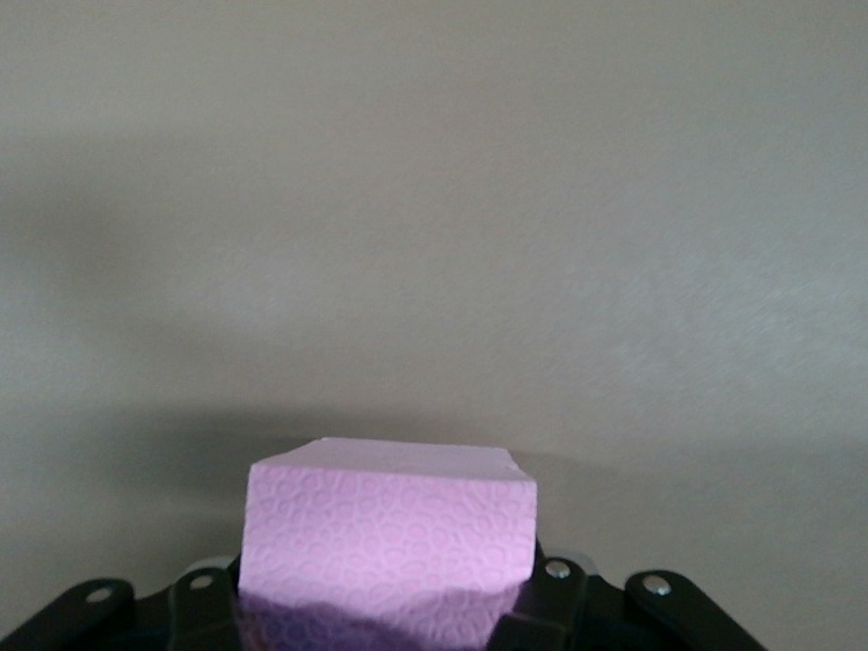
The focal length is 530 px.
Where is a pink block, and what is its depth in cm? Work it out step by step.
Location: (384, 545)
Opposite edges: (243, 544), (533, 544)
Span in the image = 533 - 243 = 290 px
True span ≈ 5.9 cm
Distance = focal length * true span / span in the image = 530 * 5.9 / 290 = 10.8 cm
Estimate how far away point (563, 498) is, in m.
0.202
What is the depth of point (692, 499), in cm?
19.7
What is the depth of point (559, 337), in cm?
20.8
